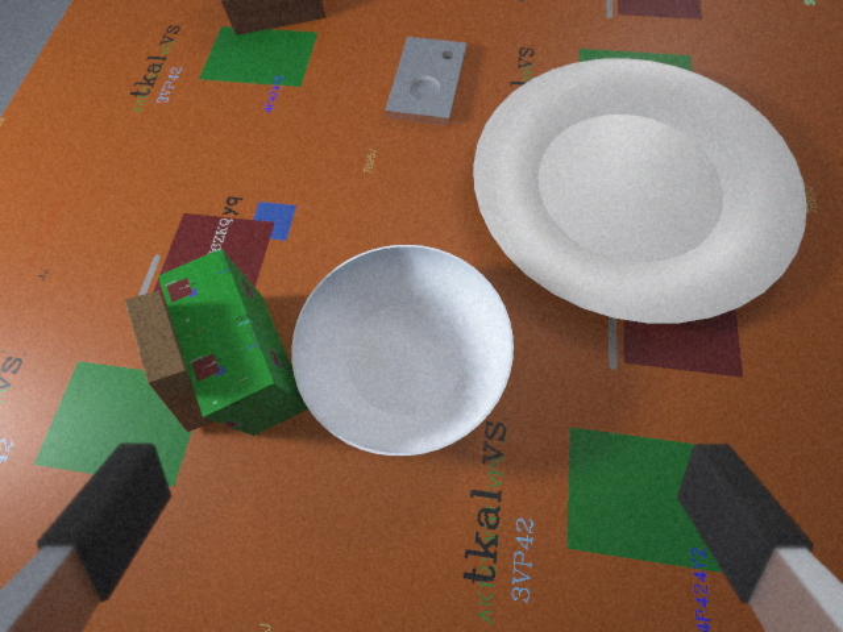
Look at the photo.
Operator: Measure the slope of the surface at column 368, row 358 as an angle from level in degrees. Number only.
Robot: 0
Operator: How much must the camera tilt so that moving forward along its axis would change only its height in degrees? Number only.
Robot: 22
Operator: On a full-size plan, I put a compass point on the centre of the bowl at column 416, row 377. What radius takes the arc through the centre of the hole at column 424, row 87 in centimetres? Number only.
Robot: 24
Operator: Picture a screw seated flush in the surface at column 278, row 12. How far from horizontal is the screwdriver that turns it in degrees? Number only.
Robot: 0
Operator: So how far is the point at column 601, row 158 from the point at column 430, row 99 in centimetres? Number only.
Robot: 15
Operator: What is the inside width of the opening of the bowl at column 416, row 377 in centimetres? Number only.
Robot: 13
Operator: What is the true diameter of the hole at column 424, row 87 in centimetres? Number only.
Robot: 3
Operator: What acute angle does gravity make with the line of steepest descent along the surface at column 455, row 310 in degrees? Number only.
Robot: 59
